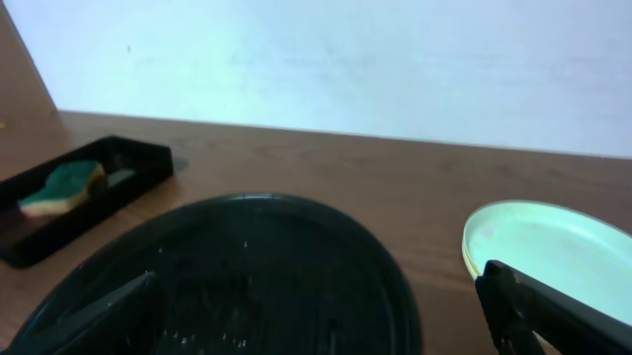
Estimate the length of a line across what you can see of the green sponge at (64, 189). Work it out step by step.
Physical size: about 12.1 cm
Opposite edges: (35, 216), (96, 161)
Apparent size = sqrt((96 - 35)^2 + (216 - 161)^2) = 82 px
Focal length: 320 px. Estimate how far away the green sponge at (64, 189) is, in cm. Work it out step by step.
Distance from the camera = focal length * physical size / apparent size = 320 * 12.1 / 82 = 47.2 cm
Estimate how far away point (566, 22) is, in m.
0.460
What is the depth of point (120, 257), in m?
0.379
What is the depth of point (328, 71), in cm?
60.1
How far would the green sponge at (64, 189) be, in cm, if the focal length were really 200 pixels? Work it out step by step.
Distance from the camera = focal length * physical size / apparent size = 200 * 12.1 / 82 = 29.5 cm
